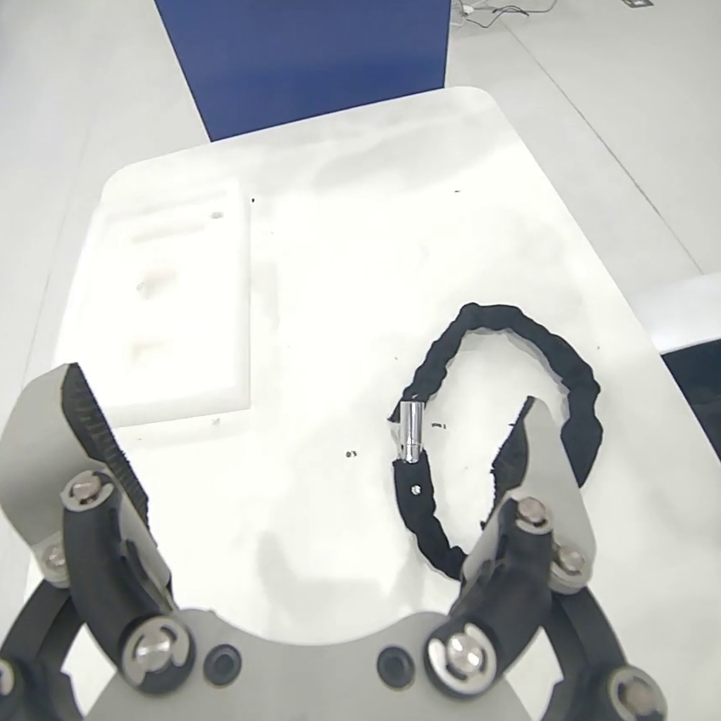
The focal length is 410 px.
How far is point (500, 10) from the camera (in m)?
1.84
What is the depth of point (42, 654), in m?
0.07
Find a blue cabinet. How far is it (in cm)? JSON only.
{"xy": [320, 34], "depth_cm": 56.1}
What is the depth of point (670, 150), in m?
1.28
